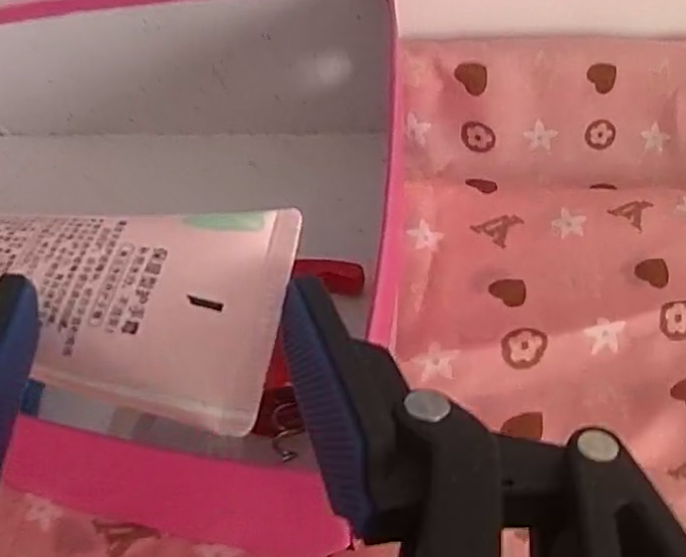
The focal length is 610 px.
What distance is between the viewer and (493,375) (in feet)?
0.845

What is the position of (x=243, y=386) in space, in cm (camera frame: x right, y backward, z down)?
(-1.8, -11.4, 2.1)

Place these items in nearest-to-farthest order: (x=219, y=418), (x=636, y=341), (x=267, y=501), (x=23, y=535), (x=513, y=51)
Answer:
(x=219, y=418) < (x=267, y=501) < (x=23, y=535) < (x=636, y=341) < (x=513, y=51)

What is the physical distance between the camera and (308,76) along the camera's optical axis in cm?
32.4

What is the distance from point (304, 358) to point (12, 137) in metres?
0.371

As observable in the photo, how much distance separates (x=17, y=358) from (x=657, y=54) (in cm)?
34.5

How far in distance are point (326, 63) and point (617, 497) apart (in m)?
0.285

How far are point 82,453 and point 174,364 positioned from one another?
0.060 metres

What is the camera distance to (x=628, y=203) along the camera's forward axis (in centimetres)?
31.3

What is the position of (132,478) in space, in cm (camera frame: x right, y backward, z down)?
(-5.4, -15.8, 5.8)

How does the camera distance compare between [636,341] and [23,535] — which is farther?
[636,341]

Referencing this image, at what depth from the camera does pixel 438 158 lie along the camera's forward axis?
1.142ft

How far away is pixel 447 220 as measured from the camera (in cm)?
31.9

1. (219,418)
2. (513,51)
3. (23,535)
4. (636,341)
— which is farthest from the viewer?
(513,51)

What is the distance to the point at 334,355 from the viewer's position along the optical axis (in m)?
0.100

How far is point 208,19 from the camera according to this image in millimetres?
299

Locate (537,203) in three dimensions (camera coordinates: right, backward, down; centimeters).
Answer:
(10.7, -32.1, -3.5)

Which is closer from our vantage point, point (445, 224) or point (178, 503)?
point (178, 503)

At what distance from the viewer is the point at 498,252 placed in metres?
0.304

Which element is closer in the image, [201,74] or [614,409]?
[614,409]

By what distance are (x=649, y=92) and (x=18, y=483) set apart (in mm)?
370

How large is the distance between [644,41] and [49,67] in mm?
363

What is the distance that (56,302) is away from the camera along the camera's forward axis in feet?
0.380
